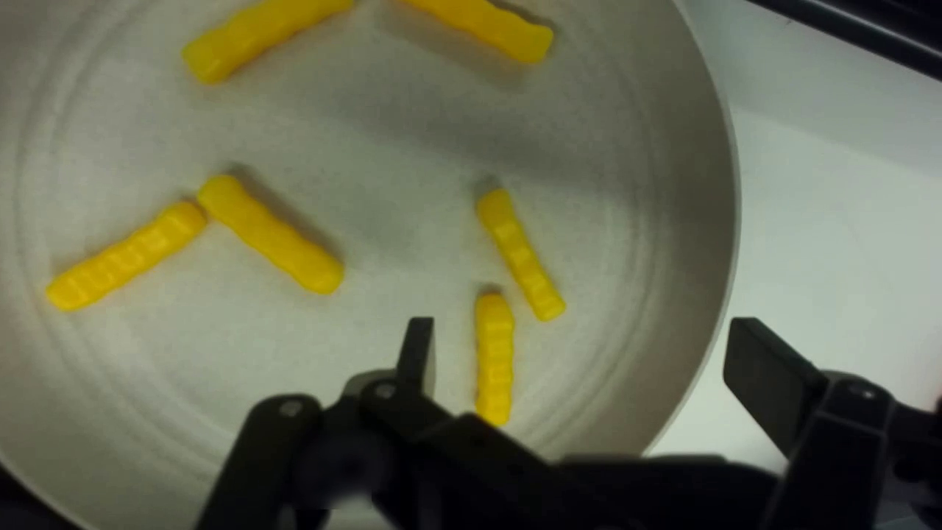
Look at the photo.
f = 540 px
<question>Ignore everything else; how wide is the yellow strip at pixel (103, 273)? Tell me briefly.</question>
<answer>Around 0.5 inches, I'd say.</answer>
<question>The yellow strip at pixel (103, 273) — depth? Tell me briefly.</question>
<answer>Looks like 6.8 inches.</answer>
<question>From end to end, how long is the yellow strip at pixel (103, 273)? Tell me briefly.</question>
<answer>I'd put the yellow strip at pixel (103, 273) at 2.1 inches.</answer>
